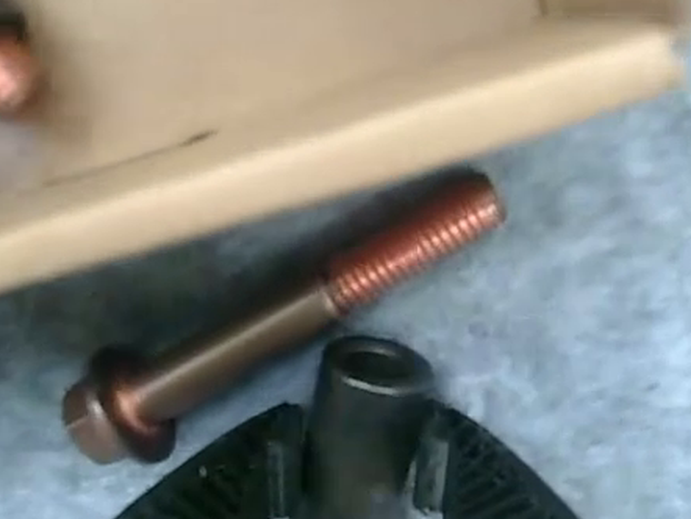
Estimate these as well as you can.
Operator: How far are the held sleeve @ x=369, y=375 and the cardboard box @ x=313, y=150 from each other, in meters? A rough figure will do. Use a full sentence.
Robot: Taking depth into account, the held sleeve @ x=369, y=375 and the cardboard box @ x=313, y=150 are 0.05 metres apart.
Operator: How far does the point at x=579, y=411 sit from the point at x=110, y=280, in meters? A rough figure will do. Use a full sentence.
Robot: As the crow flies, the point at x=110, y=280 to the point at x=579, y=411 is 0.08 metres.
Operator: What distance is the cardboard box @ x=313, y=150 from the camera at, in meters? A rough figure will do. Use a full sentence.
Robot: The image puts the cardboard box @ x=313, y=150 at a depth of 0.06 metres.
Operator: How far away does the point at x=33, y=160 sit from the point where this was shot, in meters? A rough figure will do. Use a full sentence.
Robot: The camera depth at the point at x=33, y=160 is 0.11 metres.
